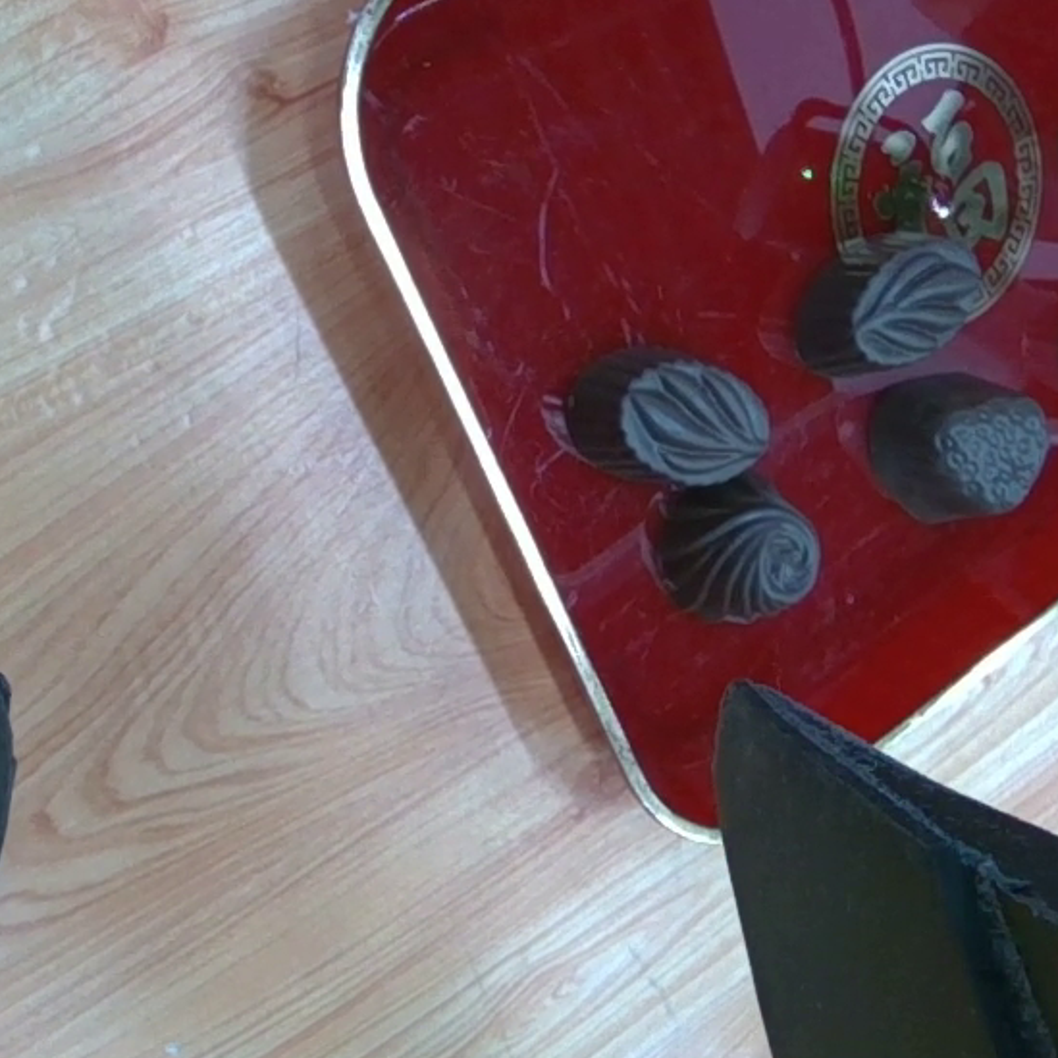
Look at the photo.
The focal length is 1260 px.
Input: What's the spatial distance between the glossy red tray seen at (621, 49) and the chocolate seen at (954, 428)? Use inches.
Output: Approximately 3.8 inches.
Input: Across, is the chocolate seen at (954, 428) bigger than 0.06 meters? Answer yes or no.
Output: no
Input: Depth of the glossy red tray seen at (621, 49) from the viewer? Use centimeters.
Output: Roughly 21.6 centimeters.
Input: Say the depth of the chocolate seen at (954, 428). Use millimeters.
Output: About 242 millimeters.
